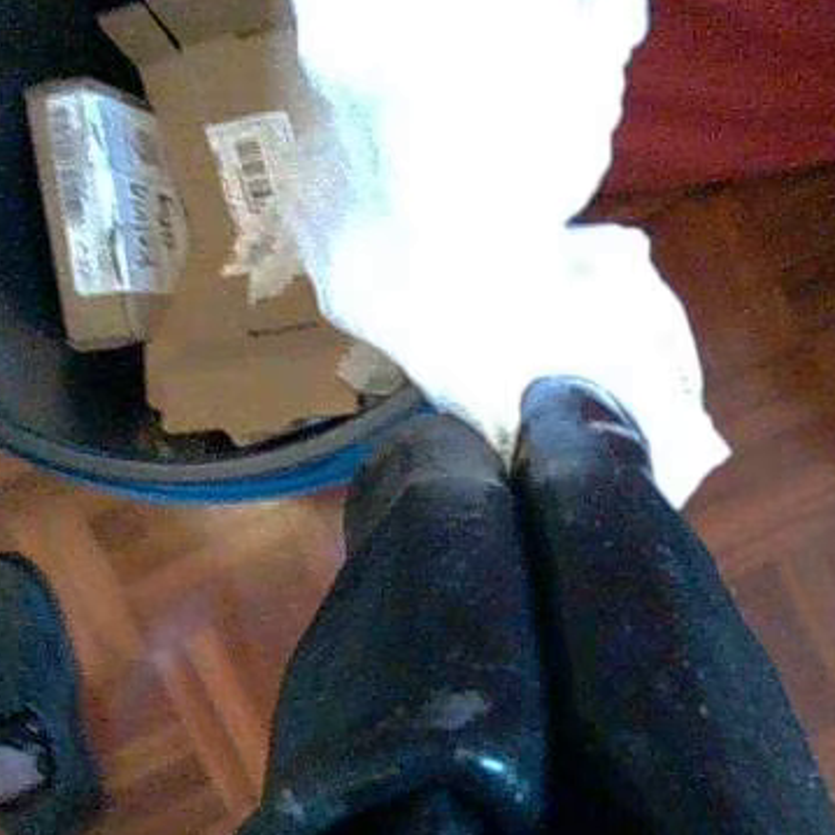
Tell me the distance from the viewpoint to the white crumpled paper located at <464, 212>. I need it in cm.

10.6 centimetres

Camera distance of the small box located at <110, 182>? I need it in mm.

460 millimetres

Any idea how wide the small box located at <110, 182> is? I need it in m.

0.064 metres

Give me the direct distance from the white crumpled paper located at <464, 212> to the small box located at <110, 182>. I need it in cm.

41.6 centimetres

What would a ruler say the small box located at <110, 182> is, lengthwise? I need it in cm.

12.8 centimetres

